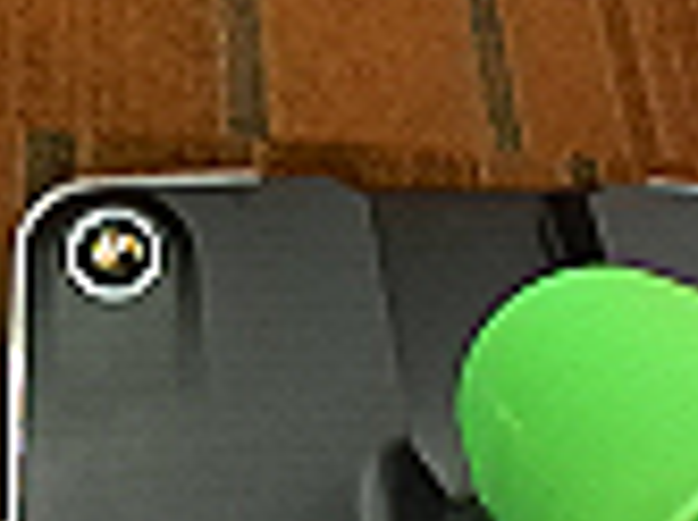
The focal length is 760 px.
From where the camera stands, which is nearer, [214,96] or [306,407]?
[306,407]

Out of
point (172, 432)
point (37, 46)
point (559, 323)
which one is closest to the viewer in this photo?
point (559, 323)

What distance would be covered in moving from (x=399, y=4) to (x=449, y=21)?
0.067 metres

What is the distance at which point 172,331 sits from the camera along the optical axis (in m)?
0.473

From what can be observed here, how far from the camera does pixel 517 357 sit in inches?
6.25

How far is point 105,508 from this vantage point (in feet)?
1.439

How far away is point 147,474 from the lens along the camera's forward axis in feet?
1.474

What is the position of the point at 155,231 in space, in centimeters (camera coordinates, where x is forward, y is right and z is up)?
(48.2, -12.1, 1.9)

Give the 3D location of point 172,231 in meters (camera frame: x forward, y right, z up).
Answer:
(0.487, -0.112, 0.019)

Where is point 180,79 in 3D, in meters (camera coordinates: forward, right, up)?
(0.806, -0.178, 0.193)

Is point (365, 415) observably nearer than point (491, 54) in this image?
Yes

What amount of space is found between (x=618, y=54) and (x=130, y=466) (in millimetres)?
810

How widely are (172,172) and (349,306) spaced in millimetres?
361

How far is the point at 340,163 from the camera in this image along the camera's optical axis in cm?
86.3

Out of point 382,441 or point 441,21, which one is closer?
point 382,441

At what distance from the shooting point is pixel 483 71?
93.4 centimetres

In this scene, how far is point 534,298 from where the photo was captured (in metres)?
0.173

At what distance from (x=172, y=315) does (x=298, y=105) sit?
0.429m

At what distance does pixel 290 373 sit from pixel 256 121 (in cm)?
41.5

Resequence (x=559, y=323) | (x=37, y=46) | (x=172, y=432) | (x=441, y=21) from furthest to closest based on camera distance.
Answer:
(x=441, y=21) → (x=37, y=46) → (x=172, y=432) → (x=559, y=323)

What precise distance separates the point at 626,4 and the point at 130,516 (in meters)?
0.885

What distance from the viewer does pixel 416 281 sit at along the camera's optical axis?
21.80 inches

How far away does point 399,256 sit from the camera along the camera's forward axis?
1.832 feet
